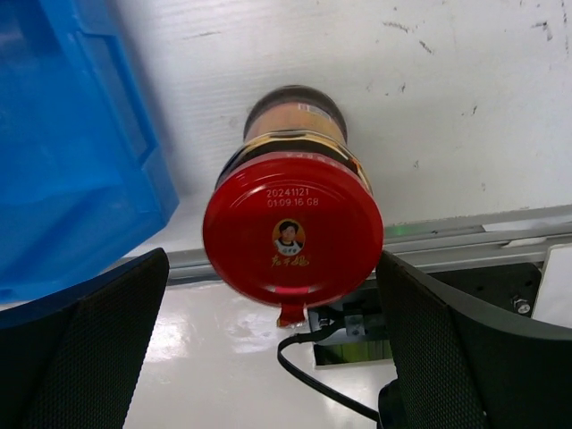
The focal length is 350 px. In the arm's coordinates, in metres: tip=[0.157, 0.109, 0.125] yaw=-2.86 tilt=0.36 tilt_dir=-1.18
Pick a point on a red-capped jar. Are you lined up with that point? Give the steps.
Red-capped jar: at (292, 228)
Where the gripper would land: (271, 258)
Gap right in the image ~ 0.010 m
Gap up in the image ~ 0.027 m
Image right, in the arm's axes = (cos(yaw), sin(yaw)) = (cos(-2.86), sin(-2.86)) = (-0.961, -0.278)
Image up, in the arm's axes = (-sin(yaw), cos(yaw)) = (0.278, -0.961)
Move = gap right * image right + gap up * image up = 0.010 * (-0.961, -0.278) + 0.027 * (0.278, -0.961) = (-0.002, -0.029) m
New position = tip + move = (0.157, 0.109) + (-0.002, -0.029) = (0.155, 0.080) m
Distance to move = sqrt((-0.002)**2 + (-0.029)**2) = 0.029 m
Lined up (within 0.02 m)? 0.029 >= 0.02, so no
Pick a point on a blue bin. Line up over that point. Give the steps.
Blue bin: at (88, 191)
Where the gripper would land: (271, 258)
Gap right in the image ~ -0.151 m
Gap up in the image ~ -0.027 m (measured parallel to the ground, though from here the point appears above the landing spot)
Image right, in the arm's axes = (cos(yaw), sin(yaw)) = (cos(-2.86), sin(-2.86)) = (-0.961, -0.278)
Image up, in the arm's axes = (-sin(yaw), cos(yaw)) = (0.278, -0.961)
Move = gap right * image right + gap up * image up = -0.151 * (-0.961, -0.278) + (-0.027) * (0.278, -0.961) = (0.138, 0.068) m
New position = tip + move = (0.157, 0.109) + (0.138, 0.068) = (0.295, 0.177) m
Distance to move = sqrt(0.138**2 + 0.068**2) = 0.154 m
Lined up before moving (within 0.02 m)? 0.154 >= 0.02, so no
